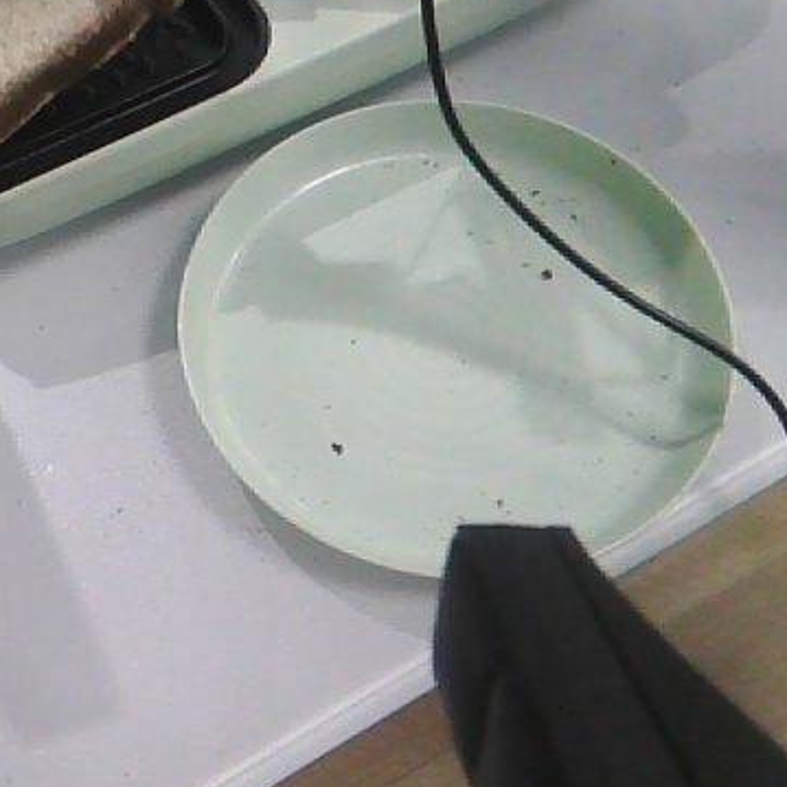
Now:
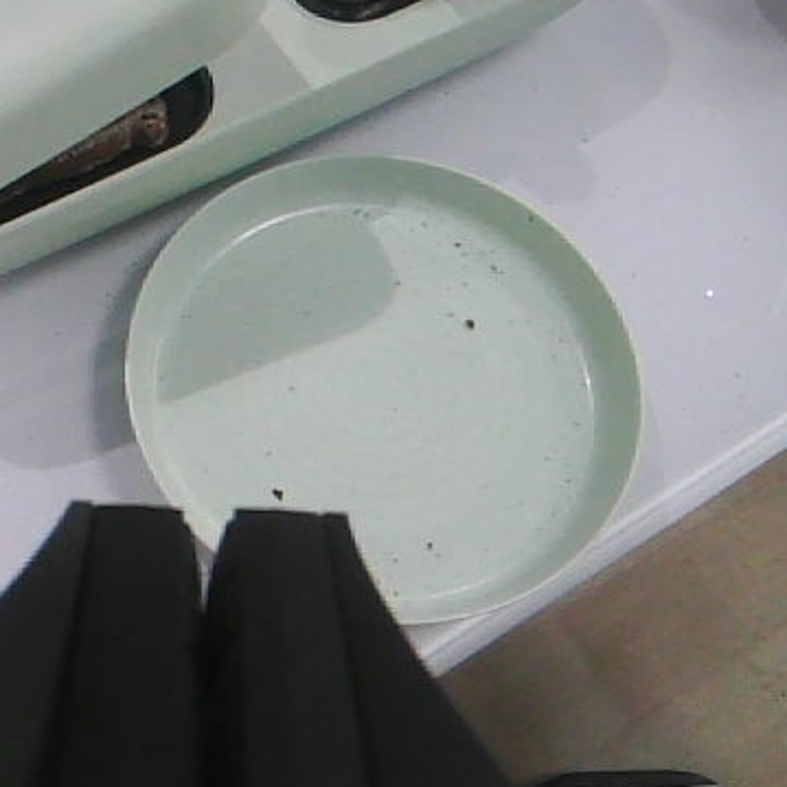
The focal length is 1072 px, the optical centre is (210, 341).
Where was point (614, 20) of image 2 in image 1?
out of view
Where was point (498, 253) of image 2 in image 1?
[578, 201]
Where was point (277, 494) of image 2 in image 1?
[336, 448]
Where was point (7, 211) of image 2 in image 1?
[58, 155]
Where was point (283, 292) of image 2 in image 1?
[347, 244]
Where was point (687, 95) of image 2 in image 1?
out of view
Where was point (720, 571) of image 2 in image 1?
out of view
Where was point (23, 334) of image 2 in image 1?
[79, 288]
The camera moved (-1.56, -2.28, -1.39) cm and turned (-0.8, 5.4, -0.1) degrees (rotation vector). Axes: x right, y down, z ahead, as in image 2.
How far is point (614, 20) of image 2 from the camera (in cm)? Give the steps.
In image 1: out of view, so can't triangulate
Estimated depth ≈ 49.1 cm
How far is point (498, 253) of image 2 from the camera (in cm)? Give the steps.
In image 1: (578, 201)
Lens distortion: small
With the camera's turn undone = (578, 201) rotated by (0.8, -5.4, 0.1) degrees = (469, 190)
Shift in y = 190 − 253 = -63 px
Pixels from centre = 190 − 341 = -151 px
Depth = (focal length × move down − pixels from centre × move ahead) / shift = (1072 × (-2.28) − (-151) × (-1.39)) / (-63) = (-2444.16 − 209.89) / (-63) = -2654.05 / (-63) = 42.1 cm
